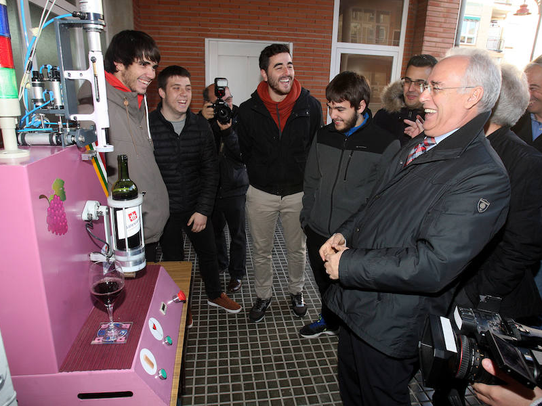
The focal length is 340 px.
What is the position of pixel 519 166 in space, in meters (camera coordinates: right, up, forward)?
(1.01, 0.15, 1.38)

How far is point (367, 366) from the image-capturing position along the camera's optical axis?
1.31m

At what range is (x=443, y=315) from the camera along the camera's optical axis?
123 centimetres

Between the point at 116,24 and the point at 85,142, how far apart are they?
12.4 feet

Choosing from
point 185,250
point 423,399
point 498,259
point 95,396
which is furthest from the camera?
point 185,250

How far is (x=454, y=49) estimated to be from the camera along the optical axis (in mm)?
1281

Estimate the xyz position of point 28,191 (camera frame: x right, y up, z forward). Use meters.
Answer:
(-0.57, 0.03, 0.80)

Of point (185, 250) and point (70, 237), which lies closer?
point (70, 237)

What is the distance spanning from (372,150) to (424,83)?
76 centimetres

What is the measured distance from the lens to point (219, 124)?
2312 millimetres

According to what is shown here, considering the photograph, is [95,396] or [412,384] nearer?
[95,396]

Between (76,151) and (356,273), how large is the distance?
98 cm

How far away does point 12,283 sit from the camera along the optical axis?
0.85 meters

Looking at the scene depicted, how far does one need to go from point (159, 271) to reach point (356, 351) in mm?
854

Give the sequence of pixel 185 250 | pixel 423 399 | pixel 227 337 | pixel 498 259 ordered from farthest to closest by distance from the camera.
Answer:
pixel 185 250 → pixel 227 337 → pixel 423 399 → pixel 498 259

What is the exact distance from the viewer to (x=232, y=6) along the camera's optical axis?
5075 mm

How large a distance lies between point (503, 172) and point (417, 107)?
1.50 m

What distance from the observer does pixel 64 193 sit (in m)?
0.97

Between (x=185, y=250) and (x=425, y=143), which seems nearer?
(x=425, y=143)

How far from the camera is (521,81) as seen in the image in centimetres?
142

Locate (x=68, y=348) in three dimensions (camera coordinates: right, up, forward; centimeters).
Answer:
(-59, -42, 100)

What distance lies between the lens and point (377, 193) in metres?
1.33

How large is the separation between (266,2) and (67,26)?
16.0 feet
